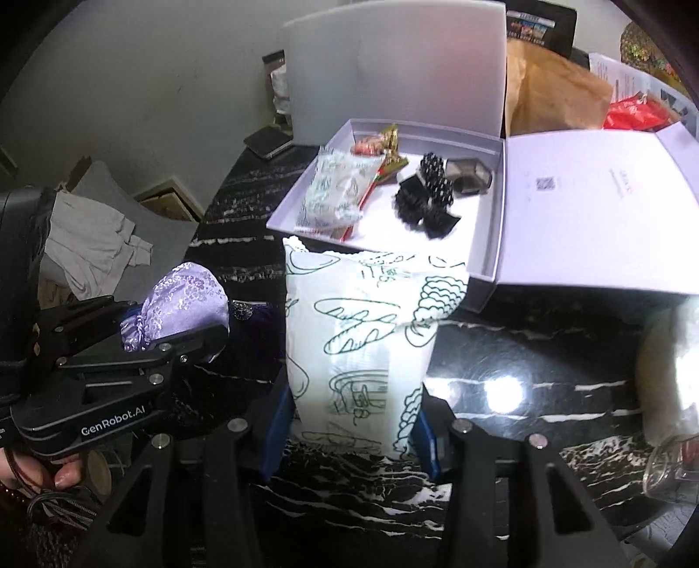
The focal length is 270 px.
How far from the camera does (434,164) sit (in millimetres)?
306

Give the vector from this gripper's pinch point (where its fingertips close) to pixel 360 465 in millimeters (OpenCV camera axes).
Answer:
(10, 106, 75)

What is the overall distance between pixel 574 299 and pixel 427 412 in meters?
0.26

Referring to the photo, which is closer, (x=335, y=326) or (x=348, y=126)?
(x=335, y=326)

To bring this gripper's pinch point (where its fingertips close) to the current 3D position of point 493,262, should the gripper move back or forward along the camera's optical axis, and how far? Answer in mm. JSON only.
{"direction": "forward", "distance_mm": 74}

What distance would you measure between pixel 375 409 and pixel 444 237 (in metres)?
0.24

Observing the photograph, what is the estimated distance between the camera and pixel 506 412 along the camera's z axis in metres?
0.19

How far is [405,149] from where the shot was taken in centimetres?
35.0

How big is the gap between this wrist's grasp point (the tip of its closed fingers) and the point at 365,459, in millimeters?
127

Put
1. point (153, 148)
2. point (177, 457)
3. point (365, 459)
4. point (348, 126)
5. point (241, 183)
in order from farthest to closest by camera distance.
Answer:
point (153, 148) > point (241, 183) > point (348, 126) > point (365, 459) > point (177, 457)

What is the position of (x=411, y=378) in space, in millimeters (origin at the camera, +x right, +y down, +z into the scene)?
(20, 25, 82)

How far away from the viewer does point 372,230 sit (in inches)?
11.93

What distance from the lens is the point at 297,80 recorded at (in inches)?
13.02

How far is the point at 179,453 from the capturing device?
0.06m

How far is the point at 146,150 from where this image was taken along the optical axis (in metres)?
0.62

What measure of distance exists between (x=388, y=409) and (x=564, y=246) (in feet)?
0.60

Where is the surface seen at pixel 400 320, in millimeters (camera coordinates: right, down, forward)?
(16, 6, 82)

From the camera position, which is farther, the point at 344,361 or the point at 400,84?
the point at 400,84

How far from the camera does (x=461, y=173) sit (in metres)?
0.29

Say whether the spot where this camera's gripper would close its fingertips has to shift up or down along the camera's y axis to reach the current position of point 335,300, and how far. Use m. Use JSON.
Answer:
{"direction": "up", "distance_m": 0.037}

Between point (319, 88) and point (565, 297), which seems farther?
point (319, 88)

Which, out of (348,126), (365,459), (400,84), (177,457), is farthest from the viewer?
(348,126)

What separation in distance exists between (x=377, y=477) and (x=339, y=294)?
19.2 centimetres

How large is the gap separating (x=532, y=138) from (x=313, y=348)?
347 millimetres

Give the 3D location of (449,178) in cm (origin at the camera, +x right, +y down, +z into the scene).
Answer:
(12.7, -15.5, 29.7)

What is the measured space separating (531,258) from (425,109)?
0.25m

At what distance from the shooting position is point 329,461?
0.692ft
